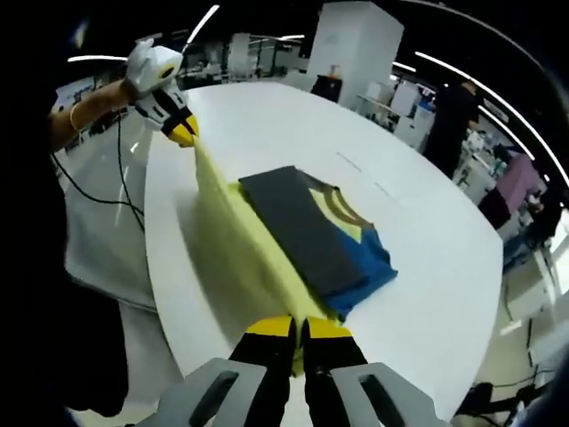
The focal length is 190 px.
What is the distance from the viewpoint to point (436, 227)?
41.6cm

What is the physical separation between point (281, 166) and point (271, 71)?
5411 millimetres

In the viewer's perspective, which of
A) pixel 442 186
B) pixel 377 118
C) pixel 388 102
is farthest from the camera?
pixel 377 118

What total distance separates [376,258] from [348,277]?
0.07m

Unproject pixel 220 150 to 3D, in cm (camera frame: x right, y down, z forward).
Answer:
(-21.3, -22.3, 48.4)

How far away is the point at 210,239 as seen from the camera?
0.987 ft

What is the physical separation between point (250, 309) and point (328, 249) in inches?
6.14

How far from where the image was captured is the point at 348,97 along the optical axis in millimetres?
2329

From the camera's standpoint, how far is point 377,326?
24.6 cm

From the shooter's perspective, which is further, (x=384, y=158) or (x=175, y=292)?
(x=384, y=158)

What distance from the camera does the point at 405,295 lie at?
0.28 m

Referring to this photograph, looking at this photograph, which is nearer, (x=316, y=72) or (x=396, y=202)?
(x=396, y=202)

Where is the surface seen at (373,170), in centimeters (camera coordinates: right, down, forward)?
(25.3, -18.1, 53.6)

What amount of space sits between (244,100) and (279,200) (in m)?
0.91

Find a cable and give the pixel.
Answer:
[123,181]

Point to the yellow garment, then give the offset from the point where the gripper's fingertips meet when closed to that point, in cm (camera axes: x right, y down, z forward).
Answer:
[240,245], offset (-5.9, -4.0, 3.8)

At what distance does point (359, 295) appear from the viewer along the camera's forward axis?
0.26m

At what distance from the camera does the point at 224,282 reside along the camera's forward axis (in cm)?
26.0

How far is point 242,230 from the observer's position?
16.7 cm

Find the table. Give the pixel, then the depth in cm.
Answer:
(356, 169), 51.8 cm
